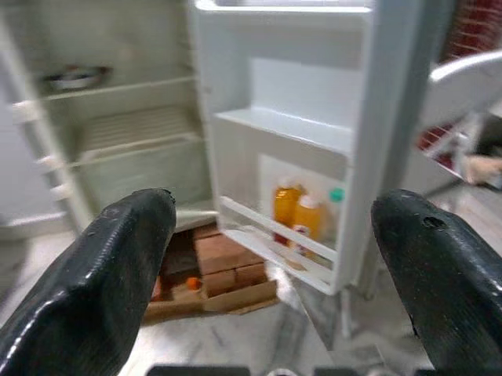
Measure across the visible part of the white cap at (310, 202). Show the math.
Physical span ~ 4.0 cm
Edge pixels: (300, 199), (318, 205)
Apparent span = sqrt((318 - 300)**2 + (205 - 199)**2) = 19 px
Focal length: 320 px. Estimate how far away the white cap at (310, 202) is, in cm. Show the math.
Distance = focal length * physical span / apparent span = 320 * 4.0 / 19 = 67.4 cm
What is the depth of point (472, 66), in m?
0.52
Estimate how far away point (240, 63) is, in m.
0.64
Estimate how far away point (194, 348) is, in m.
0.90
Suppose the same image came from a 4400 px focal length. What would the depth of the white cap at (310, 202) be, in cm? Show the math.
Distance = focal length * physical span / apparent span = 4400 * 4.0 / 19 = 926.3 cm
